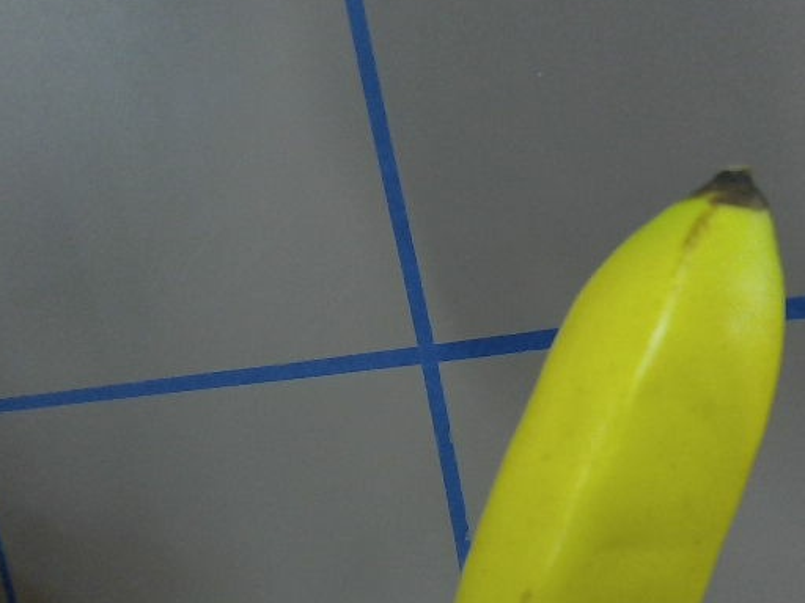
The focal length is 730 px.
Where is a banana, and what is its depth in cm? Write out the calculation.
Position in the image: (613, 501)
Endpoints: (523, 419), (739, 496)
Apparent size = sqrt((739 - 523)**2 + (496 - 419)**2) = 229 px
True size ~ 3.8 cm
Depth = focal length * true size / apparent size = 730 * 3.8 / 229 = 12.1 cm
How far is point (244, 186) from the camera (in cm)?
41.8
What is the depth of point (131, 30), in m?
0.431
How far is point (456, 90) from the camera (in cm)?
36.0
